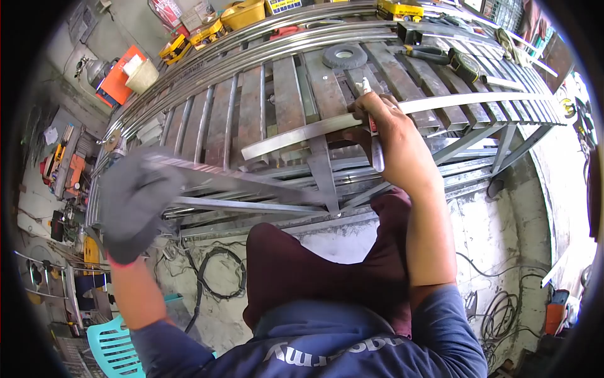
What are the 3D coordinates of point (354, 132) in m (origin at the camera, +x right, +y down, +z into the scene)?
(0.068, -0.087, 0.261)

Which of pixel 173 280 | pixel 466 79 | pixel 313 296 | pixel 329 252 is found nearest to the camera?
pixel 466 79

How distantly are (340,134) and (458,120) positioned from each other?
9.20 inches

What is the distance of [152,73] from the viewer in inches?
20.13

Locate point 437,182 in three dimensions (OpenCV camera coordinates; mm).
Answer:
(182, -15, 226)

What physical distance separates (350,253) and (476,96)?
990 mm

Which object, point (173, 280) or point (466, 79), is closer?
point (466, 79)

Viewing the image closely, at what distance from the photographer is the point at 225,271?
3.725ft

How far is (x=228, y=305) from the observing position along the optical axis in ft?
3.481

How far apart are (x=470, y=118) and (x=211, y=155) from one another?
512 millimetres

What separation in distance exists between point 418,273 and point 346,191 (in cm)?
67.8

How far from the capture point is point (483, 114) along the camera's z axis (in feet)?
0.799

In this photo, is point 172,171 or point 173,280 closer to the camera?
point 172,171

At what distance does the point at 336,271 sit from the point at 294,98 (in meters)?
0.427

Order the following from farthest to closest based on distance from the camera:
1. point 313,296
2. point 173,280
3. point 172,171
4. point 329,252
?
point 173,280, point 329,252, point 313,296, point 172,171

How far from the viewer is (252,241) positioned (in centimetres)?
66.3

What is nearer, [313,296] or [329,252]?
[313,296]

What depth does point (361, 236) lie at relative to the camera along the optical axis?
1075 millimetres

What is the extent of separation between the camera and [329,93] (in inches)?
12.24

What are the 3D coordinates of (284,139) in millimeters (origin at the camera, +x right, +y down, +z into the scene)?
(-35, -82, 289)

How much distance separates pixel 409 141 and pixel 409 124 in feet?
0.072

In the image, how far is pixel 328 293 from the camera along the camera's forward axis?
0.458m

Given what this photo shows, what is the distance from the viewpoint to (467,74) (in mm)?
251
